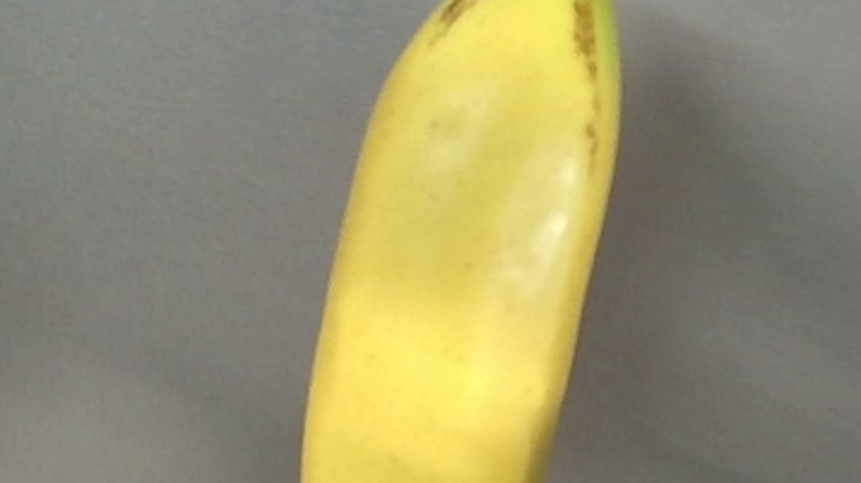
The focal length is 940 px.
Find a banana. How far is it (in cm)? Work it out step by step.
Location: (479, 193)
Edges: (318, 345), (566, 382)
Span in the image = √((566 - 318)² + (382 - 345)²) = 251 px
Physical span ≈ 3.5 cm
Depth = focal length × physical span / span in the image = 940 × 3.5 / 251 = 13.1 cm
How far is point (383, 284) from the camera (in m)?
0.13
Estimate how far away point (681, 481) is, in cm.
21.1
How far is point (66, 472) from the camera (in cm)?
23.3
